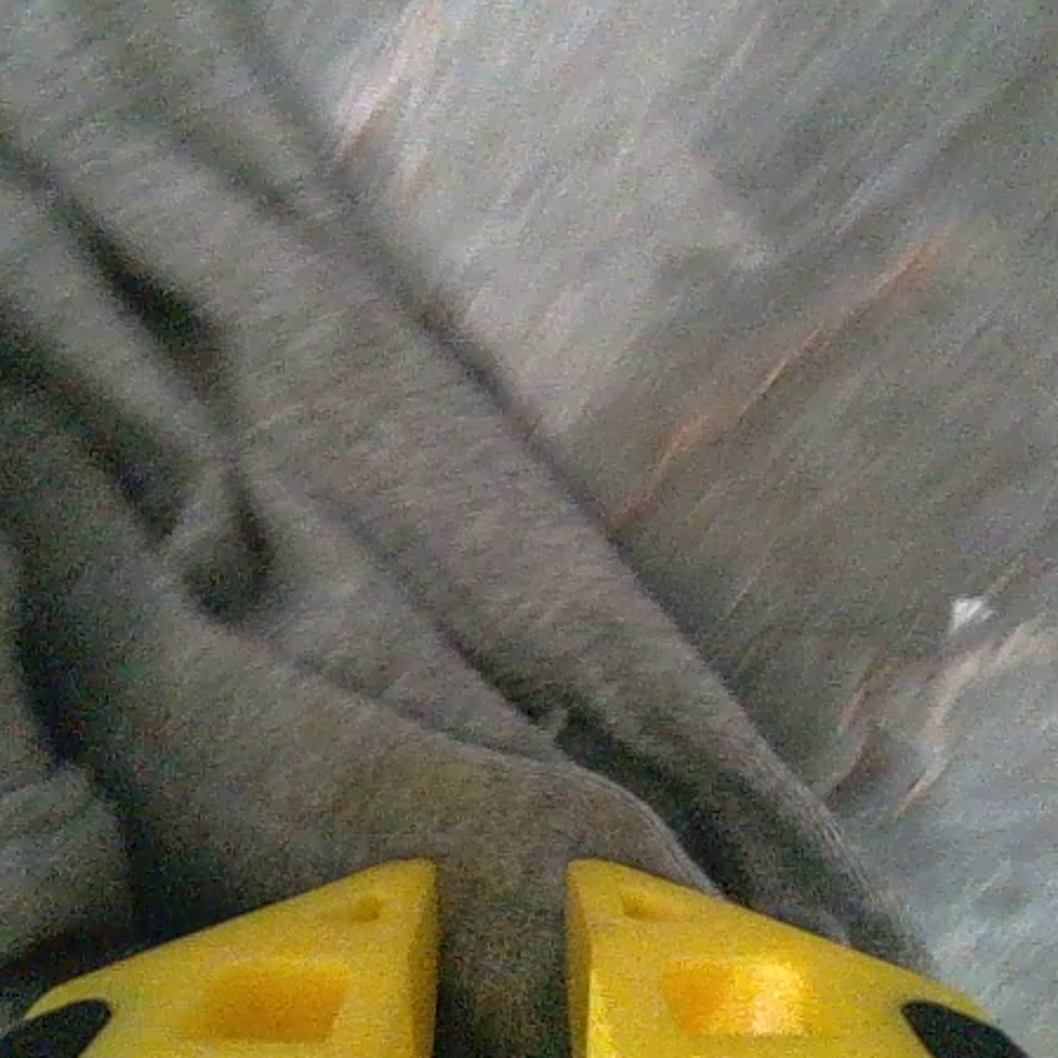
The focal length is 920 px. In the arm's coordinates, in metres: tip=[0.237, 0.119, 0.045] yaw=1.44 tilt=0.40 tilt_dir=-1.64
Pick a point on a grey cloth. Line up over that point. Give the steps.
Grey cloth: pixel (180, 594)
Spot straight below the gripper: (505, 904)
Gap right in the picture ≈ -0.041 m
Gap up in the picture ≈ 0.024 m
Picture right, in the arm's axes = (cos(yaw), sin(yaw)) = (cos(1.44), sin(1.44)) = (0.130, 0.991)
Picture up, in the arm's axes = (-sin(yaw), cos(yaw)) = (-0.991, 0.130)
Move = gap right × picture right + gap up × picture up = -0.041 × (0.130, 0.991) + 0.024 × (-0.991, 0.130) = (-0.029, -0.038) m
Goal = tip + move = (0.237, 0.119) + (-0.029, -0.038) = (0.208, 0.081) m
Length of the move = √((-0.029)² + (-0.038)²) = 0.048 m
Lined up before the move (within 0.02 m)? 0.048 ≥ 0.02, so no
